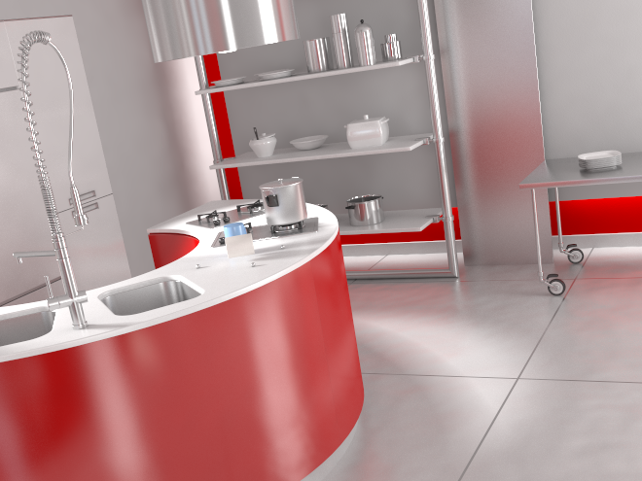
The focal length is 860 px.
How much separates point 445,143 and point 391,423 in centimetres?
260

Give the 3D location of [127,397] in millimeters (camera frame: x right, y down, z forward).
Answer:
(-614, 501, 2710)

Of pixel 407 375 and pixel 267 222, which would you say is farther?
pixel 407 375

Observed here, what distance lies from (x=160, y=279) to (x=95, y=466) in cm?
79

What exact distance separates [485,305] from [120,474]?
2.84 m

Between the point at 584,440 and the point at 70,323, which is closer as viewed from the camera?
the point at 70,323

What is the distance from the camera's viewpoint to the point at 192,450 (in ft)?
9.29

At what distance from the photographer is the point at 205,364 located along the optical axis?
283 cm

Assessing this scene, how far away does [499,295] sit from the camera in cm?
518

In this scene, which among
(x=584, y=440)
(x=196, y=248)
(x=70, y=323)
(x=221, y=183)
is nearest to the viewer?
(x=70, y=323)

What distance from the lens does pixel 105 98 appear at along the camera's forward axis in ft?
19.2

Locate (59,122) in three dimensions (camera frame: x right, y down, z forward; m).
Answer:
(-1.64, -0.74, 5.44)

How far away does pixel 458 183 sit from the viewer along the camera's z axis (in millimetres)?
5775

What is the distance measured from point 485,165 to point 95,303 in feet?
10.9

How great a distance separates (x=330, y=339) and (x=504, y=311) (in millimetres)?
1853

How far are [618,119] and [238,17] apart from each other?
9.20ft

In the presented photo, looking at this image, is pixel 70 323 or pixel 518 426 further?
pixel 518 426

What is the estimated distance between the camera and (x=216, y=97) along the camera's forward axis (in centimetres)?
683

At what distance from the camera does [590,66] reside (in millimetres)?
5299

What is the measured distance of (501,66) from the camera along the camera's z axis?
5.45 meters

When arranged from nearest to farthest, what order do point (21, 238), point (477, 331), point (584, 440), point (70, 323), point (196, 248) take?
point (70, 323), point (584, 440), point (196, 248), point (477, 331), point (21, 238)

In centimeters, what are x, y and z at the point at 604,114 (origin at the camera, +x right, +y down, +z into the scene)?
(173, -77, 534)

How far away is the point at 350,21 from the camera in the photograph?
231 inches
